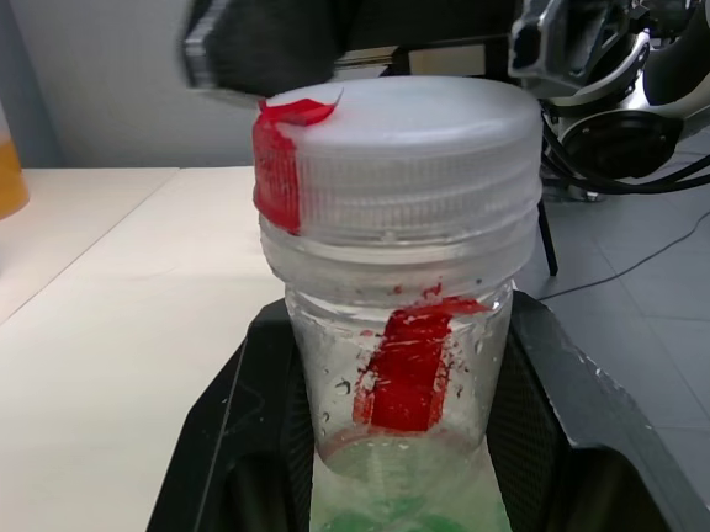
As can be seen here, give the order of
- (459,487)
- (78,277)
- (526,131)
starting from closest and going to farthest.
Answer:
(526,131) < (459,487) < (78,277)

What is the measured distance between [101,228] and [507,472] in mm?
524

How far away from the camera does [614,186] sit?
12.34 inches

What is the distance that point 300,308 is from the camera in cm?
6.6

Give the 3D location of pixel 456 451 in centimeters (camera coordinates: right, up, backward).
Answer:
(1.5, -2.8, -7.4)

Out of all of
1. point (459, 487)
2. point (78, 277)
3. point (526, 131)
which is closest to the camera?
point (526, 131)

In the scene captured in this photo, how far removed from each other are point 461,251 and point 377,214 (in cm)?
1.1

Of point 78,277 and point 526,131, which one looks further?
point 78,277

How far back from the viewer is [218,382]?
64 millimetres

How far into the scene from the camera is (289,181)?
57 mm

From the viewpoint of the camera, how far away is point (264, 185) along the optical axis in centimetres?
6.0

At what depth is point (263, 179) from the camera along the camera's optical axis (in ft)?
0.195

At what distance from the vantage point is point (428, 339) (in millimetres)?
62

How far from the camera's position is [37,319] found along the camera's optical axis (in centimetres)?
36.4

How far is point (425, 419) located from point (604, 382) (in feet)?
0.077

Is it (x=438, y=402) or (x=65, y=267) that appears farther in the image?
(x=65, y=267)

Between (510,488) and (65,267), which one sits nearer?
(510,488)

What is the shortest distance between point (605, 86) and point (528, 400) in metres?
0.296

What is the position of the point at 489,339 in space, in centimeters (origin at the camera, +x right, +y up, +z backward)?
(1.8, -1.0, -6.7)

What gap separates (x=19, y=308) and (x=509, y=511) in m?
0.419

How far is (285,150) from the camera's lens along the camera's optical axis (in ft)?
0.183

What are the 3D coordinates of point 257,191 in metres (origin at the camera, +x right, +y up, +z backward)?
(-0.013, 0.010, -0.062)

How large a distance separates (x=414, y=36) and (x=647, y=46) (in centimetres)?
27.5
